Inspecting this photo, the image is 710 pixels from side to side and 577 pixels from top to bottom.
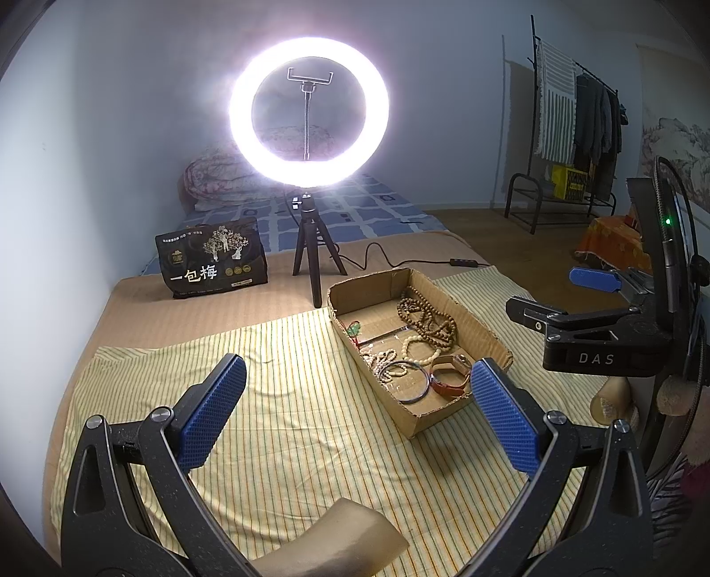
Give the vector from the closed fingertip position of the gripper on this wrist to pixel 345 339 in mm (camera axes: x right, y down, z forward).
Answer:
(-15, 49, 249)

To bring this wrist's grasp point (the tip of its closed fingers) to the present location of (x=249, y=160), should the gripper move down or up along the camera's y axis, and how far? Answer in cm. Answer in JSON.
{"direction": "up", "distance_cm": 23.7}

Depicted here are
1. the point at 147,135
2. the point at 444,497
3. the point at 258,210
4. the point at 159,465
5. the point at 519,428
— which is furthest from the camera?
the point at 258,210

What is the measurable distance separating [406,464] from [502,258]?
1.39 meters

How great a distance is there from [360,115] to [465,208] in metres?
1.95

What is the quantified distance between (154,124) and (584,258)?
2.34 m

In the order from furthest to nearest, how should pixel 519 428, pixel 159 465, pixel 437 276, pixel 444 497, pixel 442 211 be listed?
pixel 442 211
pixel 437 276
pixel 444 497
pixel 519 428
pixel 159 465

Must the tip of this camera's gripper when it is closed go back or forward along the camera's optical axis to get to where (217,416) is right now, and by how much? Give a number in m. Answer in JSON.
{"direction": "back", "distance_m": 0.053}

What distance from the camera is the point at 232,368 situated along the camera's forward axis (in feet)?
0.30

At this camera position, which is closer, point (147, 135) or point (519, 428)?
point (519, 428)

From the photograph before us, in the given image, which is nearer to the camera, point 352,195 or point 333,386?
point 333,386

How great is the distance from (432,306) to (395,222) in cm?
50.4

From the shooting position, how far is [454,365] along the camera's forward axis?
1.148ft

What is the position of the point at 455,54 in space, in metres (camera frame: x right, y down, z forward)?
(0.723, -1.630, 1.374)

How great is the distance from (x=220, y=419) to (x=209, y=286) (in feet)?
1.72

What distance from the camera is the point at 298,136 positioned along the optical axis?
1068mm

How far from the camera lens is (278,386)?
34.8 centimetres

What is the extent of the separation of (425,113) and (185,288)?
1816mm

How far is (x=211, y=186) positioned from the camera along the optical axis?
1.05m

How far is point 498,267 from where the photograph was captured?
128.4cm

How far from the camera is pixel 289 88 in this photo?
1.23 m

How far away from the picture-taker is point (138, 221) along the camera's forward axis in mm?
672

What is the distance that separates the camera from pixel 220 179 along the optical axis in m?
1.06

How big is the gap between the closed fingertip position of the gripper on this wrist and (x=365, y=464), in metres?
0.21

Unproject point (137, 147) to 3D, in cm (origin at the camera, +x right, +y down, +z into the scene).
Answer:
(-72.8, -44.1, 61.2)

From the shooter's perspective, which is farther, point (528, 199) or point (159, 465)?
point (528, 199)

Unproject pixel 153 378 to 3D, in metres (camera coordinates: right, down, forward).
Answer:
(-0.329, 0.160, 0.334)
